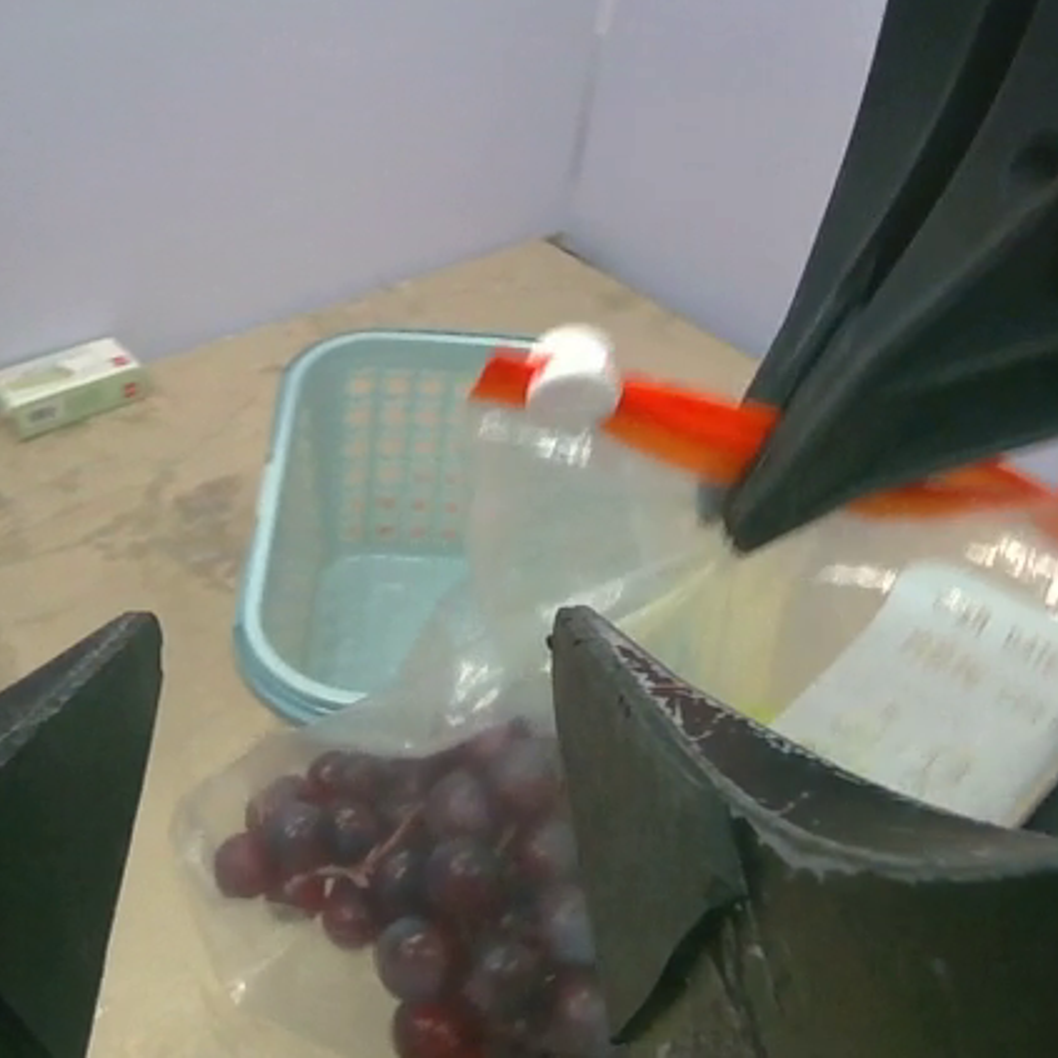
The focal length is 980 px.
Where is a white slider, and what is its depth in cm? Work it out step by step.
Pixel: (576, 393)
Edge pixels: (572, 326), (572, 428)
Apparent size = 428 − 326 = 102 px
True size ≈ 1.7 cm
Depth = focal length × true size / apparent size = 980 × 1.7 / 102 = 16.3 cm
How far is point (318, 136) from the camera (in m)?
0.87
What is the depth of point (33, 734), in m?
0.10
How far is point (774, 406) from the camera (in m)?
0.18
